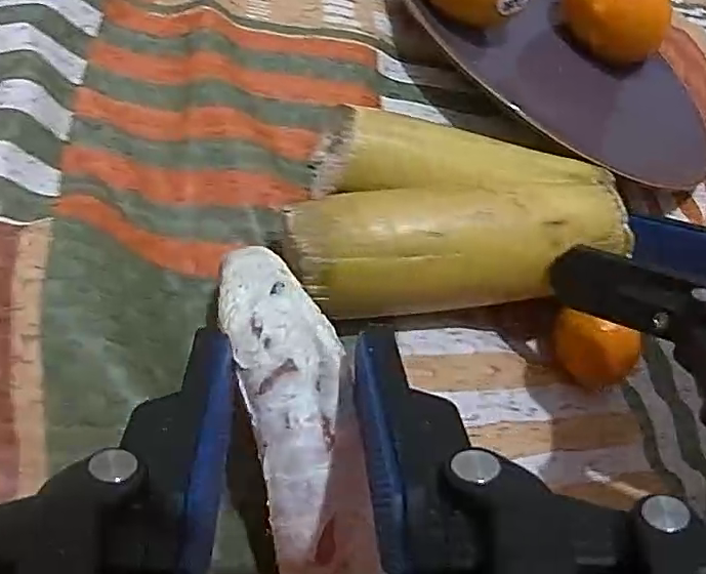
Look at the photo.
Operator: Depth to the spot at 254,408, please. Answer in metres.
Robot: 0.125 metres
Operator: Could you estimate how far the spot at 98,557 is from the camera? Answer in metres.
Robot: 0.064 metres
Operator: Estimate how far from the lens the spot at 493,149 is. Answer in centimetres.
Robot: 20.5 centimetres
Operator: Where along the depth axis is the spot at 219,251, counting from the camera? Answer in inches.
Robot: 7.4 inches
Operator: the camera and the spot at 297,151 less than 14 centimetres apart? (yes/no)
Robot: No
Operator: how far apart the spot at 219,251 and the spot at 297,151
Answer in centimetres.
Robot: 5.0 centimetres
